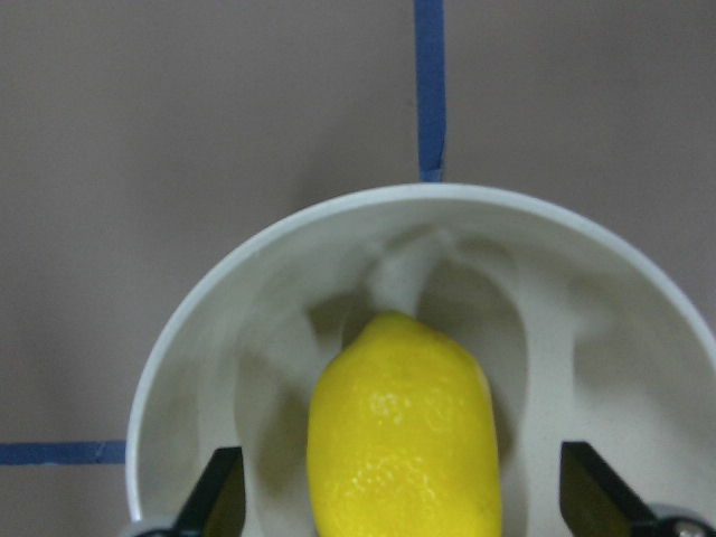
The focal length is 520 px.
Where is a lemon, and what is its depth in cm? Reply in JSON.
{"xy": [401, 453], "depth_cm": 14.6}
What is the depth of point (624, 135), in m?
0.183
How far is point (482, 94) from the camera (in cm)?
18.4
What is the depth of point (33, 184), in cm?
20.2
